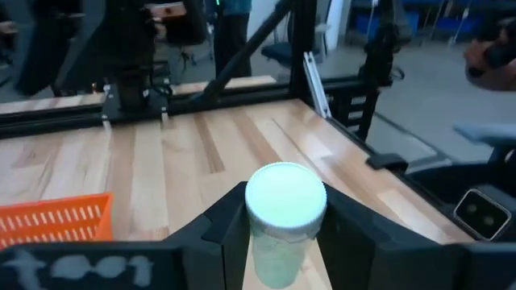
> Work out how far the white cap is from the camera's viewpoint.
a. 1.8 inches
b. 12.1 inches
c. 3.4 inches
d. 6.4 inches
c
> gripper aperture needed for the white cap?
1.0 inches
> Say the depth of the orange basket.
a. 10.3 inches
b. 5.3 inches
a
